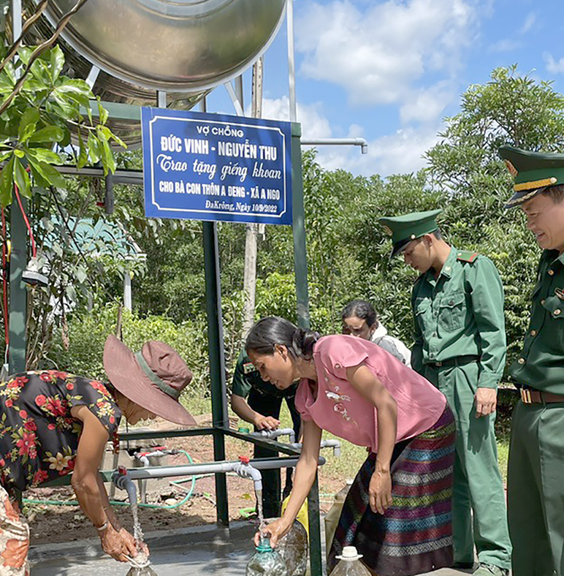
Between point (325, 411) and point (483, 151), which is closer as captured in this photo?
point (325, 411)

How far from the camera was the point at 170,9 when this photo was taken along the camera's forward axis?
12.3 ft

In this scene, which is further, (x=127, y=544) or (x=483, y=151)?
(x=483, y=151)

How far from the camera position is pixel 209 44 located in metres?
3.92

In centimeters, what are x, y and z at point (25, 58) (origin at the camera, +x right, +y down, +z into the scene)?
(-95, -85, 315)

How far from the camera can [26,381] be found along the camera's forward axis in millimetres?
3237

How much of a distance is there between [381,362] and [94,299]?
537 cm

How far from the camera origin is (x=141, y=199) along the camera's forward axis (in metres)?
9.69

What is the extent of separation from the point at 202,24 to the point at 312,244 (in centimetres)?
1170

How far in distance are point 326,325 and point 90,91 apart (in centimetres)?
1071

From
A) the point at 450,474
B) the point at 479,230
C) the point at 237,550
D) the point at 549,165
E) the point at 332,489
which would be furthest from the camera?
the point at 479,230

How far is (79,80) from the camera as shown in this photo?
3.19 metres

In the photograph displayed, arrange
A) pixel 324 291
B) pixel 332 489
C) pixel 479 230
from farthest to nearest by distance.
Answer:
pixel 324 291 → pixel 479 230 → pixel 332 489

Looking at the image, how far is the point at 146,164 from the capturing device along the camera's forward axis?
12.0 feet

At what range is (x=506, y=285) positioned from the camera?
9673 millimetres

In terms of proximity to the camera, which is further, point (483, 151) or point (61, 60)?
point (483, 151)

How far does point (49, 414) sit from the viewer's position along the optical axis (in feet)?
10.4

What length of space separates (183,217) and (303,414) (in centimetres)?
101

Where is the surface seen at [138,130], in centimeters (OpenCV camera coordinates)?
(-72, -79, 427)

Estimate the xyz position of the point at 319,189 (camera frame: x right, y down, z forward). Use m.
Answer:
(0.69, -1.79, 15.27)

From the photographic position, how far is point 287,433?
15.4ft

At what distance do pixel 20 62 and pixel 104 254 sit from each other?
4655mm

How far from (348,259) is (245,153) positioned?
11.3 metres
